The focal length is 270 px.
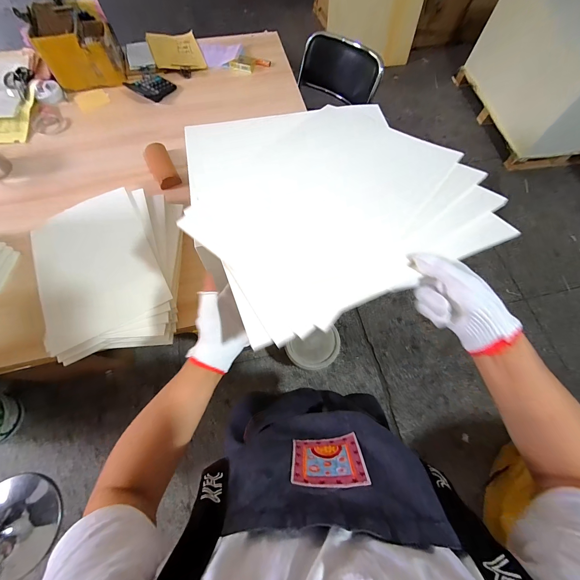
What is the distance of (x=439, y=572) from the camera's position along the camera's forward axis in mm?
189

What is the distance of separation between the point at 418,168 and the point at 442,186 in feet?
0.175

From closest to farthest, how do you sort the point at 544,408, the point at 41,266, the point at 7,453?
the point at 544,408
the point at 41,266
the point at 7,453

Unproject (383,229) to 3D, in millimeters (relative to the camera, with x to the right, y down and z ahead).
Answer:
(134, -88, 392)

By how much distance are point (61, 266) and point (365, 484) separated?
77.2 centimetres

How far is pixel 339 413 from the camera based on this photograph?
0.390m

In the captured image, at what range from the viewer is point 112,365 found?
1407 mm

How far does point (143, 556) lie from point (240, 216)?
0.394 metres

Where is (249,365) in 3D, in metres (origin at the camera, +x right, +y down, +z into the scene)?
(-0.217, 0.405, 1.463)

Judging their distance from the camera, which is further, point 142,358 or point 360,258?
point 142,358

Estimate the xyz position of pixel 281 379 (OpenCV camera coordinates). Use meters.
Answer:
(-0.045, 0.478, 1.456)

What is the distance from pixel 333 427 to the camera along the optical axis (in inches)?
14.59

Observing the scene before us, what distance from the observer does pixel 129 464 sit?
321 mm

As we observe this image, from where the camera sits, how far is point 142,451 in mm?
330

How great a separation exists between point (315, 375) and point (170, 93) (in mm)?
1402

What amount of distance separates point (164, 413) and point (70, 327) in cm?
42.0

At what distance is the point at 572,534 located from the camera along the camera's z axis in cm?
22.5

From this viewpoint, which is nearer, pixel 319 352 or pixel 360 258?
pixel 360 258

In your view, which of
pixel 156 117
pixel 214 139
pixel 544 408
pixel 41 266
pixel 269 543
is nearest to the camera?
pixel 269 543

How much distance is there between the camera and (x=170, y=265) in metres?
0.676

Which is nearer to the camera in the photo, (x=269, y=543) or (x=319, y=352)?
(x=269, y=543)

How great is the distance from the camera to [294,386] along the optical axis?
1.437m

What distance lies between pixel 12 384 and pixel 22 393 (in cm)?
6.0
